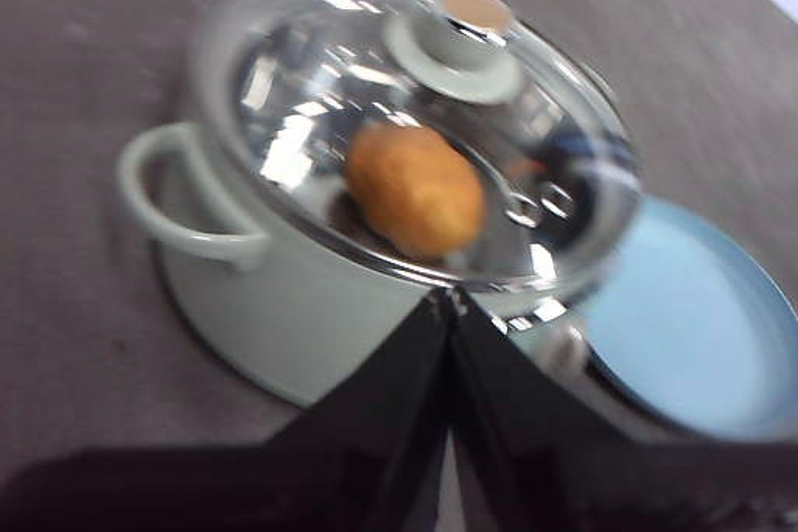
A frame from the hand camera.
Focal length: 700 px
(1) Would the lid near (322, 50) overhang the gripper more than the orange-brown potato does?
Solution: yes
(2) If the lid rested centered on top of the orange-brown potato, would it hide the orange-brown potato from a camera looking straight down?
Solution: yes
